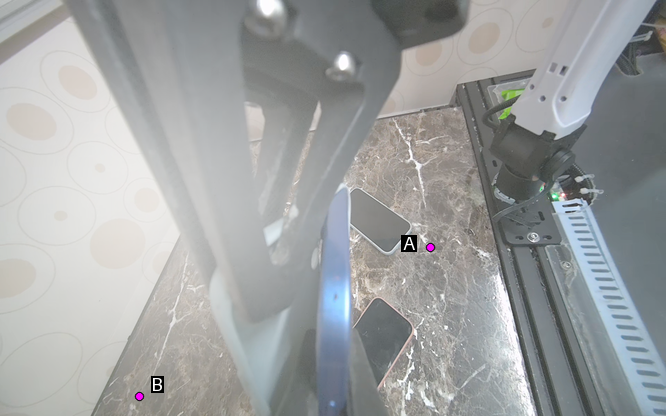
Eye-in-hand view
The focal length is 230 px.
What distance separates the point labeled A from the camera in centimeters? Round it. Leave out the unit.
40

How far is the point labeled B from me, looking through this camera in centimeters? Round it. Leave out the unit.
43

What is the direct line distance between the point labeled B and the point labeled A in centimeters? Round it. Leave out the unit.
59

